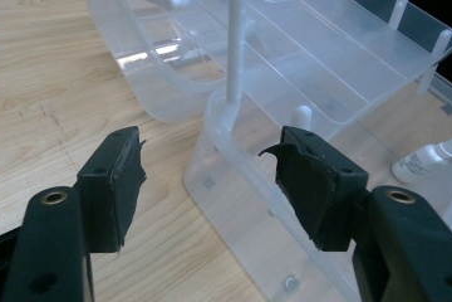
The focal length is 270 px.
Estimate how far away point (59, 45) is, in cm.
34.2
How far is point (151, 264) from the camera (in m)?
0.226
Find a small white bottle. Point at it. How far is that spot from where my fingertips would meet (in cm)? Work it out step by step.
Where the fingertips would meet: at (202, 139), depth ≈ 10.8 cm
Small white bottle: at (433, 156), depth ≈ 32.1 cm
Ahead = object depth − fingertip depth = 32.1 − 10.8 = 21.3 cm
Right of the fingertips ≈ 28.4 cm
Down from the fingertips ≈ 1.1 cm
Total distance = √(ahead² + right² + down²) = √(21.3² + 28.4² + 1.1²) = 35.5 cm
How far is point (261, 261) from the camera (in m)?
0.250
